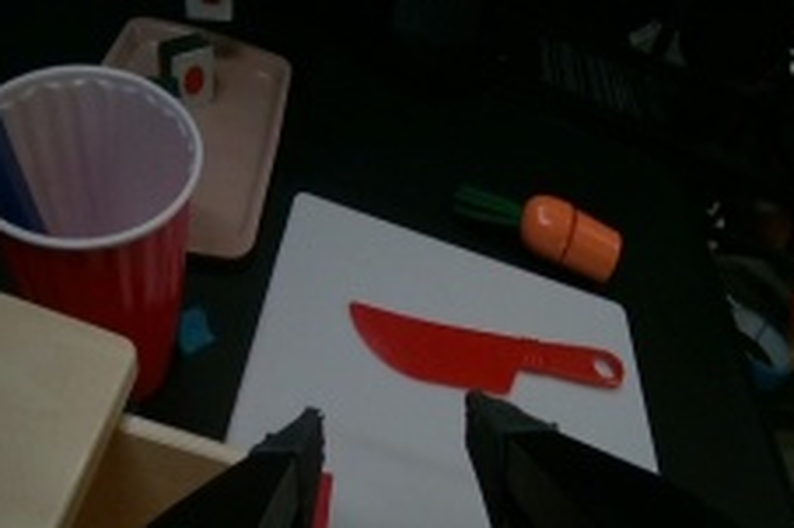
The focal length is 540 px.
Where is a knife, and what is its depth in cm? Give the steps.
Location: (414, 347)
Edges: (362, 335), (616, 385)
Size in the image = √((616 - 362)² + (385 - 335)²) = 259 px
True size ≈ 15.6 cm
Distance = focal length · true size / size in the image = 540 · 15.6 / 259 = 32.5 cm
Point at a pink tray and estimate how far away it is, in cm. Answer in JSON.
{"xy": [243, 127], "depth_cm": 38.2}
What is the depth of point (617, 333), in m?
0.354
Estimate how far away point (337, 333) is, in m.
0.302
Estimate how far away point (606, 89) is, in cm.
55.4
